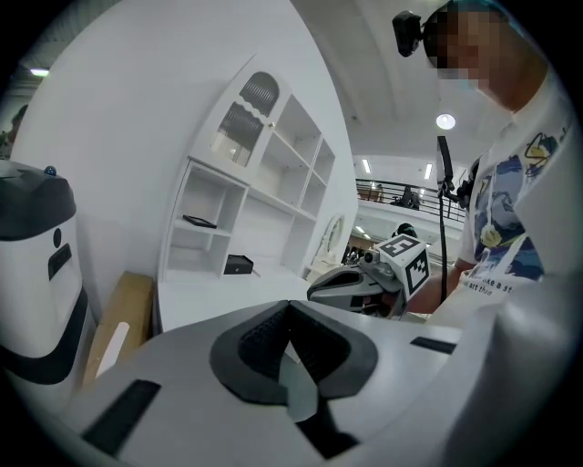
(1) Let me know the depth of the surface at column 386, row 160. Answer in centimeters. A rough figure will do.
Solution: The surface at column 386, row 160 sits about 450 centimeters away.
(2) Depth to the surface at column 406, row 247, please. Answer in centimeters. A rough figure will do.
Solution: About 17 centimeters from the camera.
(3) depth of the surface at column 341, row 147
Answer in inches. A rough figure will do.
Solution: That's 65 inches.
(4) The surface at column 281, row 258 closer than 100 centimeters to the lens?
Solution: no
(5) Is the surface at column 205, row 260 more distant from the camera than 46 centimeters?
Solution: yes
